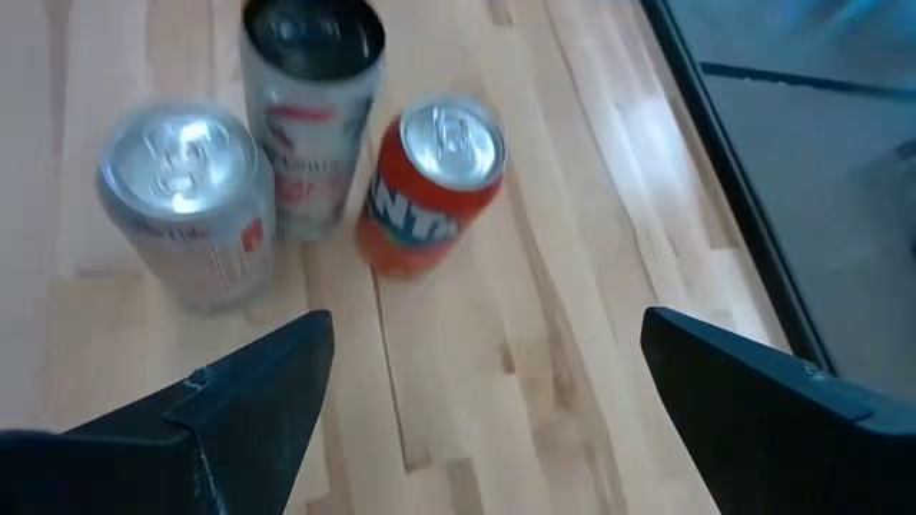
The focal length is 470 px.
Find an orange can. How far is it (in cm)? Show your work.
Position in the image: (430, 180)
Endpoints: (375, 172), (489, 204)
Apparent size = √((489 - 375)² + (204 - 172)²) = 118 px
Physical size ≈ 5.8 cm
Depth = focal length × physical size / apparent size = 470 × 5.8 / 118 = 23.1 cm
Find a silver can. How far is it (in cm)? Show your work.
Position in the image: (186, 200)
Endpoints: (135, 249), (261, 153)
Apparent size = √((261 - 135)² + (249 - 153)²) = 158 px
Physical size ≈ 6.3 cm
Depth = focal length × physical size / apparent size = 470 × 6.3 / 158 = 18.7 cm
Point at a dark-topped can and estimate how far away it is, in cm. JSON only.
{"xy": [308, 116], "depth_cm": 18.5}
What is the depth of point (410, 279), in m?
0.320
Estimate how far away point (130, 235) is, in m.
0.178
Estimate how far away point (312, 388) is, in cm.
9.4
